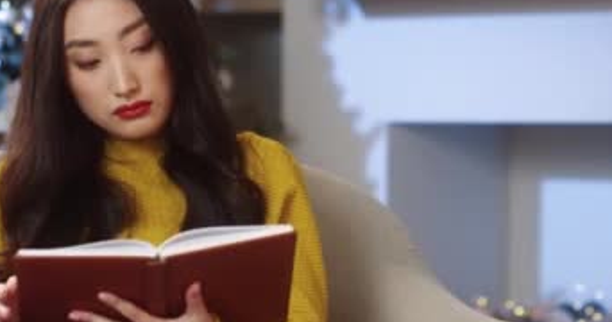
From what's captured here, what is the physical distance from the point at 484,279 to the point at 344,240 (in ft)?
7.54

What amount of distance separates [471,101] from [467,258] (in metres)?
0.48

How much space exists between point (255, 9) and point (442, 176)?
2.35 ft

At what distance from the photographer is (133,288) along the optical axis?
4.98 ft

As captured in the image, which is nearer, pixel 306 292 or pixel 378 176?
pixel 306 292

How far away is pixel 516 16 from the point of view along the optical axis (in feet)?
12.8

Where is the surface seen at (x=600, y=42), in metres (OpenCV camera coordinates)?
(0.66, -0.27, 3.78)

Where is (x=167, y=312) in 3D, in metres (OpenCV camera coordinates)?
(-0.13, 0.14, 1.55)

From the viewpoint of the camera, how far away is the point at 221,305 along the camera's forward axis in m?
1.57

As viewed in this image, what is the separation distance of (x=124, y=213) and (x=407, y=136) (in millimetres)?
2317

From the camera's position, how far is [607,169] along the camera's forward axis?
4.18 metres

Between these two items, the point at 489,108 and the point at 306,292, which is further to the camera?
the point at 489,108

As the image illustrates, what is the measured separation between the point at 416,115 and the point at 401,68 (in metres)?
0.12

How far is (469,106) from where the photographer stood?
3980 mm

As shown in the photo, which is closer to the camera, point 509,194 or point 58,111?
point 58,111

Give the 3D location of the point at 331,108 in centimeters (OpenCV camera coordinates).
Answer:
(6, -13, 419)

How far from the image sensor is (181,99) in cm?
191

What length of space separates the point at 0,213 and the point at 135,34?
0.26 m

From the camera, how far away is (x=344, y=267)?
2045 mm

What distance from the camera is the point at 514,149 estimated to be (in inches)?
172

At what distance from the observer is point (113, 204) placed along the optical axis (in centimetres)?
188
